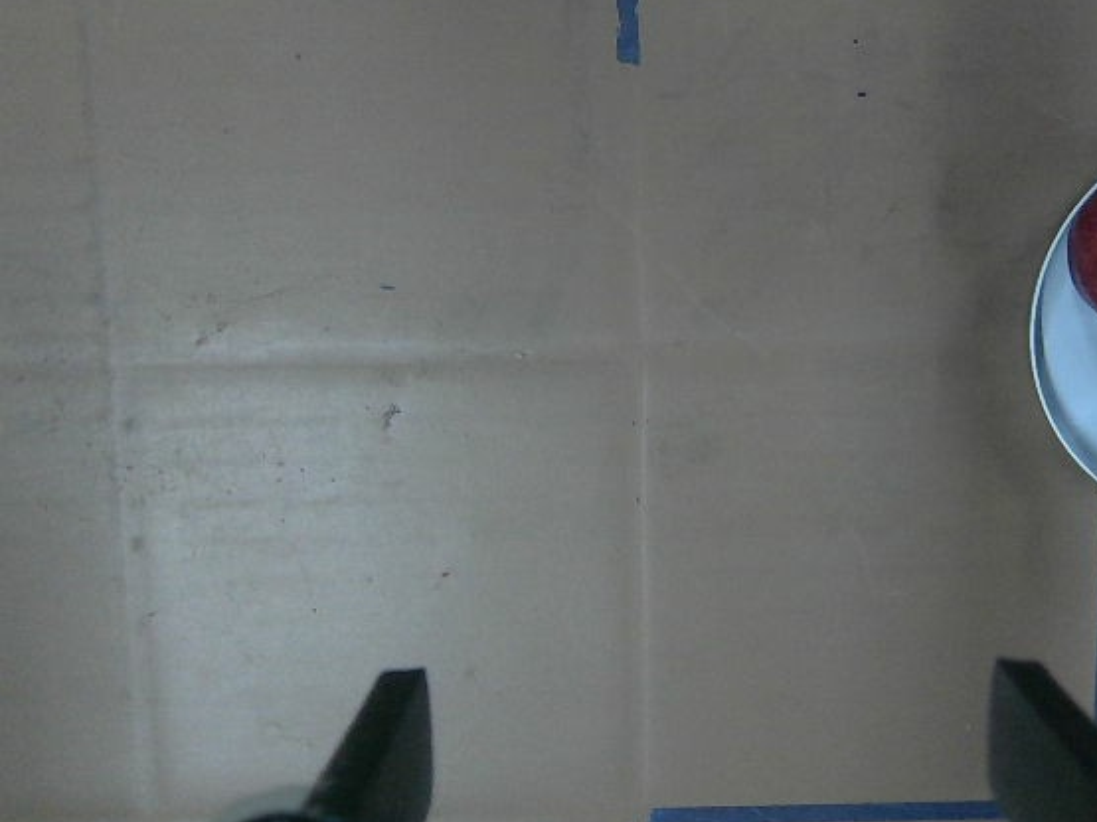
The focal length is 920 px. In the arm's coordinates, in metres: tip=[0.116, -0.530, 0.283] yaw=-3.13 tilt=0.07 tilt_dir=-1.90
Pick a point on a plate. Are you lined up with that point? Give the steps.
Plate: at (1092, 366)
Where the gripper would land: (654, 455)
Offset right in the image ≈ 0.206 m
Offset up in the image ≈ 0.039 m
Image right, in the arm's axes = (cos(yaw), sin(yaw)) = (cos(-3.13), sin(-3.13)) = (-1.000, -0.012)
Image up, in the arm's axes = (-sin(yaw), cos(yaw)) = (0.012, -1.000)
Move = offset right · image right + offset up · image up = 0.206 · (-1.000, -0.012) + 0.039 · (0.012, -1.000) = (-0.206, -0.041) m
New position = tip + move = (0.116, -0.530) + (-0.206, -0.041) = (-0.090, -0.571) m
Distance to move = √((-0.206)² + (-0.041)²) = 0.210 m
Lined up (within 0.02 m)? 0.210 ≥ 0.02, so no
